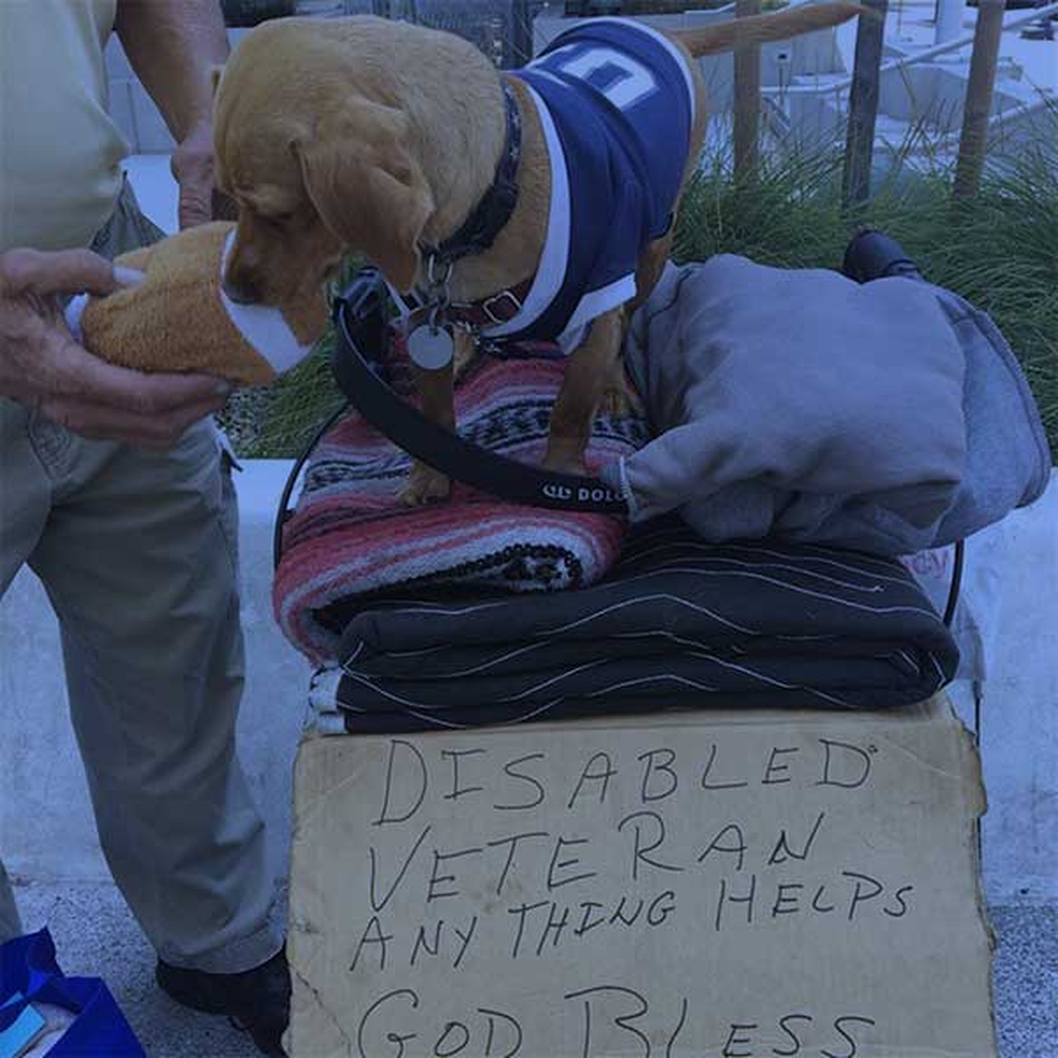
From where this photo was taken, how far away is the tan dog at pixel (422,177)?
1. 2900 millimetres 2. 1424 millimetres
2. 1424 millimetres
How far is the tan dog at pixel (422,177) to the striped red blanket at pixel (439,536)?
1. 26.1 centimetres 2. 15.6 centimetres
1. 26.1 centimetres
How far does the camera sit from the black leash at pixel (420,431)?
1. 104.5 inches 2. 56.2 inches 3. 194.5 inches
2. 56.2 inches
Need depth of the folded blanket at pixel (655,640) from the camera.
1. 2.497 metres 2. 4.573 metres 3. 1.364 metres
3. 1.364 metres
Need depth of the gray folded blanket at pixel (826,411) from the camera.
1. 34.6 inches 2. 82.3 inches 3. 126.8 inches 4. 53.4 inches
4. 53.4 inches
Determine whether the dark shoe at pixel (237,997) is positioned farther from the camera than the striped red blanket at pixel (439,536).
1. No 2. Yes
2. Yes
